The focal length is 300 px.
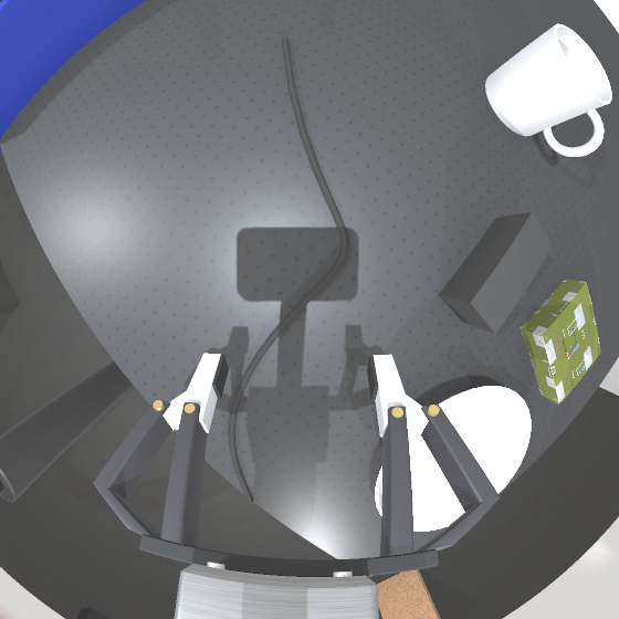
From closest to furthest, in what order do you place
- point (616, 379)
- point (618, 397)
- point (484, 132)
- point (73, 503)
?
point (484, 132), point (616, 379), point (73, 503), point (618, 397)

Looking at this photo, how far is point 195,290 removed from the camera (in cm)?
21.9

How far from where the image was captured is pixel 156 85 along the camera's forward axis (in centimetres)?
18.7

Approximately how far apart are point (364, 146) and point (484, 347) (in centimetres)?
20.8

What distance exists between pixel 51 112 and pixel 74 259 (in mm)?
168

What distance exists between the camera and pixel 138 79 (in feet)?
0.602

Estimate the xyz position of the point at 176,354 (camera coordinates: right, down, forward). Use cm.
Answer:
(-10.8, 3.6, 22.5)

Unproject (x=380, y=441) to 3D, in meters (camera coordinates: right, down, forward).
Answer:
(0.066, 0.122, 0.253)

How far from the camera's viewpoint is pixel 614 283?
258 mm

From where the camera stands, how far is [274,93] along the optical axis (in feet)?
0.653

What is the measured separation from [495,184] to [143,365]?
13.93 inches

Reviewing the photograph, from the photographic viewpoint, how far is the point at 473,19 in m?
0.192

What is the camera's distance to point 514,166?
0.224m

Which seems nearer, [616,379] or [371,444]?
[371,444]

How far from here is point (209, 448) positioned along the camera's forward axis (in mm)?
241

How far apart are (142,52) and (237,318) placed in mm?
274

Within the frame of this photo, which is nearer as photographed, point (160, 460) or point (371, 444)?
point (371, 444)
